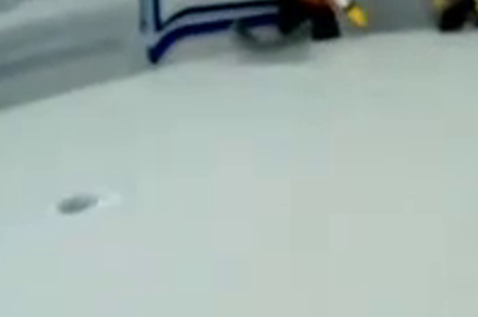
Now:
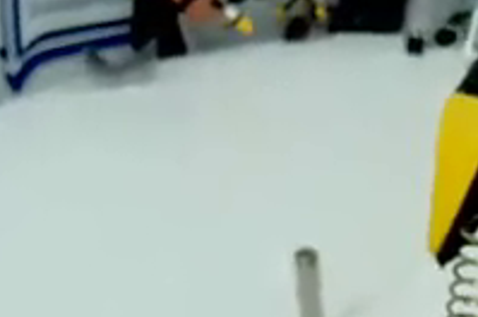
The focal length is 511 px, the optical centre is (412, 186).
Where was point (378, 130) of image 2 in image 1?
out of view
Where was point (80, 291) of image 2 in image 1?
[244, 292]
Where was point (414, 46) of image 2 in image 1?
out of view
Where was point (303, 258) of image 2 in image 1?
out of view
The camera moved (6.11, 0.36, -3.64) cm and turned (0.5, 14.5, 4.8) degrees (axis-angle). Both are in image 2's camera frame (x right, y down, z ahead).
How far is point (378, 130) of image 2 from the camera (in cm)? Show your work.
Same point in image 1: out of view, so can't triangulate
Estimated depth: about 62.2 cm
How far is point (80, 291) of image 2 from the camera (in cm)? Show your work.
Same point in image 1: (244, 292)
Lens distortion: too large to triangulate
Estimated depth: about 27.4 cm
